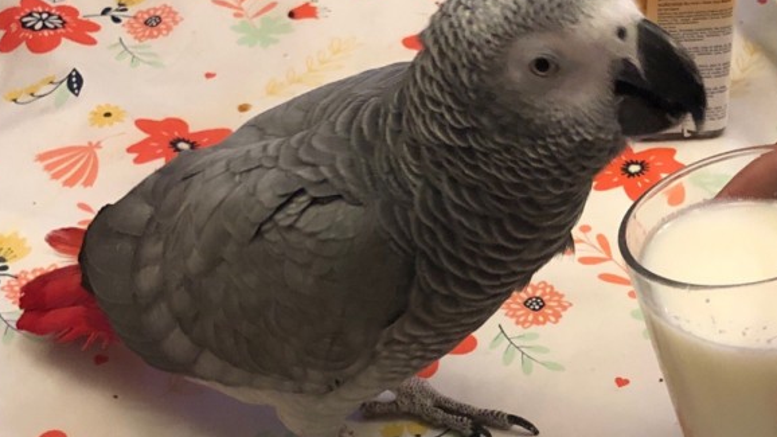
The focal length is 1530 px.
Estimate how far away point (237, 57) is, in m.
0.682
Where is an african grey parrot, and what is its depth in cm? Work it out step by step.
Position in the image: (379, 215)
Edges: (148, 361), (664, 32)
Size in pixels = sqrt((664 - 148)^2 + (361 - 32)^2) = 612 px
Actual size ≈ 19.0 cm
Depth = focal length * actual size / size in pixels = 1530 * 19.0 / 612 = 47.5 cm
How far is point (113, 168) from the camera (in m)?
0.640
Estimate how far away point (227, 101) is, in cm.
66.1
